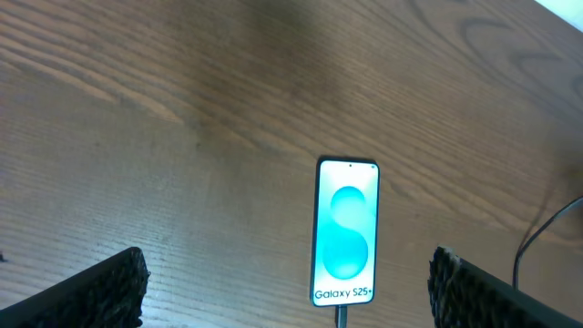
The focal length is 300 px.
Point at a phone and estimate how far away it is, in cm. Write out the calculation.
Position in the image: (347, 176)
Endpoints: (341, 305), (348, 157)
Apparent size = √((348 − 341)² + (305 − 157)²) = 148 px
Actual size ≈ 15.9 cm
Depth = focal length × actual size / apparent size = 300 × 15.9 / 148 = 32.2 cm
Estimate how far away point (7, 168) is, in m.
0.240
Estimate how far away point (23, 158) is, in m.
0.243
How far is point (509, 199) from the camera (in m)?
0.412
